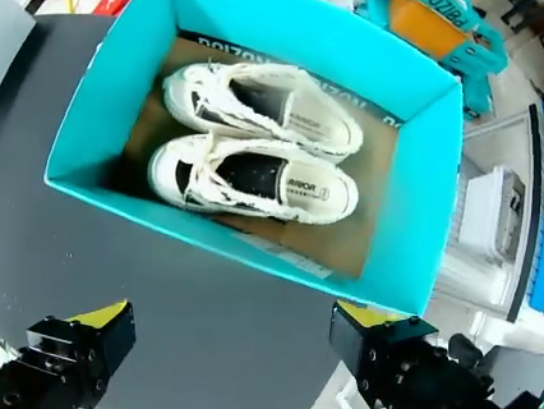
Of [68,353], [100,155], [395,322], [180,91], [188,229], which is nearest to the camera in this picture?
[68,353]

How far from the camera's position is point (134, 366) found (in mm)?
326

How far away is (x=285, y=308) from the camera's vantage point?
0.366m

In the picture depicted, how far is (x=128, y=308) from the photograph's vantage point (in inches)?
3.86

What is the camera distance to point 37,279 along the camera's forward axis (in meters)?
0.304

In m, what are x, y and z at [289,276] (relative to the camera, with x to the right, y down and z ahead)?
(0.015, 0.057, 0.211)

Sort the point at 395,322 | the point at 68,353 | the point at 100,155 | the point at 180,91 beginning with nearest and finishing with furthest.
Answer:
1. the point at 68,353
2. the point at 395,322
3. the point at 100,155
4. the point at 180,91

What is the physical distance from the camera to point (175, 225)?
0.228 metres

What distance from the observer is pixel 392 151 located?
15.73 inches

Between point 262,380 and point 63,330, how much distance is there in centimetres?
38.1

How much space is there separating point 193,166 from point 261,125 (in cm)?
8.7

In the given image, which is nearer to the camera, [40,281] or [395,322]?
[395,322]

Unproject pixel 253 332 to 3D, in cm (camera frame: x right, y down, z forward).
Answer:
(-2.3, 18.5, 35.8)

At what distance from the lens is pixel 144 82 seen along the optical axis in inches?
12.50

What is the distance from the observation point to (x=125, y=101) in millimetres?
288

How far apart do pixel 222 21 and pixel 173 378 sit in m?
0.529

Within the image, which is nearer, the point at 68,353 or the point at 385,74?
the point at 68,353

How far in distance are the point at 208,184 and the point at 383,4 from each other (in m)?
1.414

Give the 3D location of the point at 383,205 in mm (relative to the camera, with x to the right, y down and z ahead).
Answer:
(171, 0, 387)

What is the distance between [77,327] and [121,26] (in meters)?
0.286

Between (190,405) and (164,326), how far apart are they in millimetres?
157

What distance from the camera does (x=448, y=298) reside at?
4.066 feet

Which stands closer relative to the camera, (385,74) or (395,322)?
(395,322)
